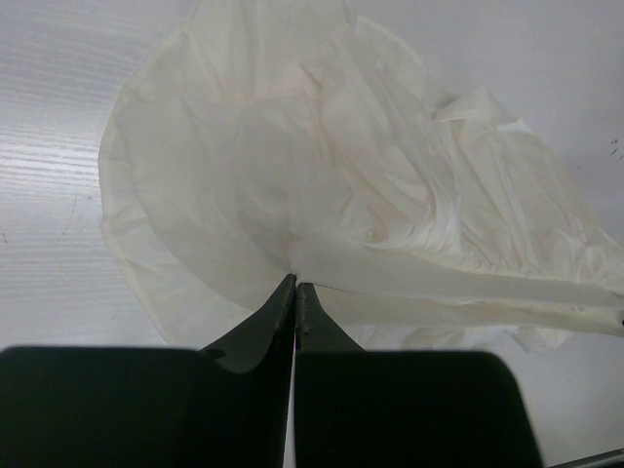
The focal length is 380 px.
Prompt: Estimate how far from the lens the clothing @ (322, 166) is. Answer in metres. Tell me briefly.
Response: Looks like 0.311 m.

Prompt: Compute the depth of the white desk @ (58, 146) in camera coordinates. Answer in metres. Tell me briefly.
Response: Roughly 0.261 m.

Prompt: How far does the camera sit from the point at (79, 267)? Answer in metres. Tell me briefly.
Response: Roughly 0.278 m.

